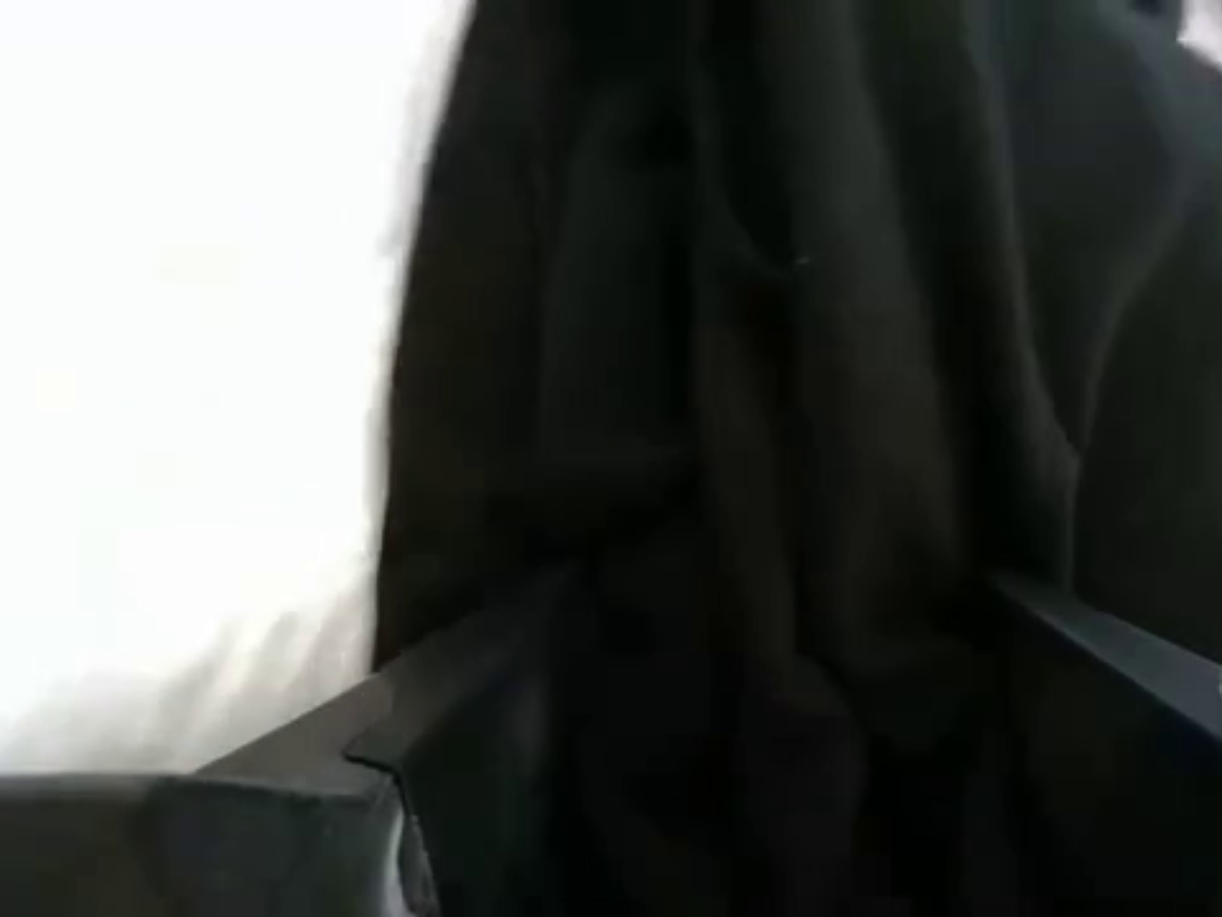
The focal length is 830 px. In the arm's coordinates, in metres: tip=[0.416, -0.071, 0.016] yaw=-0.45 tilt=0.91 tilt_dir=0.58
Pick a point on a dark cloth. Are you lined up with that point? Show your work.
Dark cloth: pixel (894, 436)
Going straight down, the gripper lands at: (770, 611)
Error right in the picture ≈ 0.002 m
Error up in the picture ≈ 0.017 m
Picture right, in the arm's axes = (cos(yaw), sin(yaw)) = (cos(-0.45), sin(-0.45)) = (0.900, -0.435)
Picture up, in the arm's axes = (-sin(yaw), cos(yaw)) = (0.435, 0.900)
Move = error right * picture right + error up * picture up = 0.002 * (0.900, -0.435) + 0.017 * (0.435, 0.900) = (0.009, 0.014) m
Goal = tip + move = (0.416, -0.071) + (0.009, 0.014) = (0.425, -0.057) m
Length of the move = sqrt(0.009^2 + 0.014^2) = 0.017 m
Lined up (within 0.02 m)? 0.017 < 0.02, so yes
